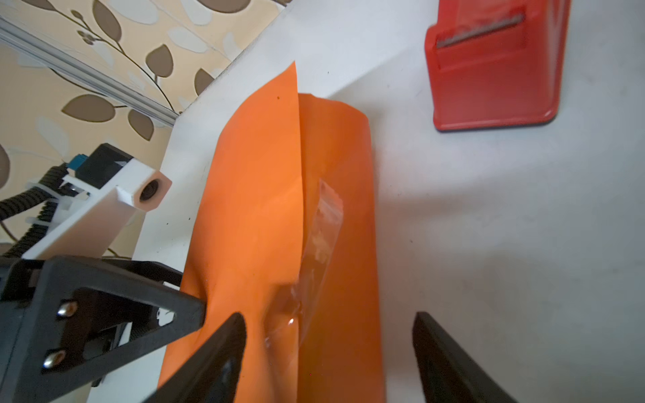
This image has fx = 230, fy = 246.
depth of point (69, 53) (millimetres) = 542
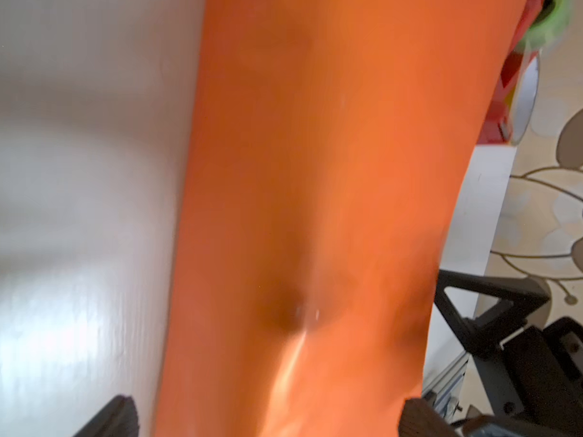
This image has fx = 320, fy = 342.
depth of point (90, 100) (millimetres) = 116
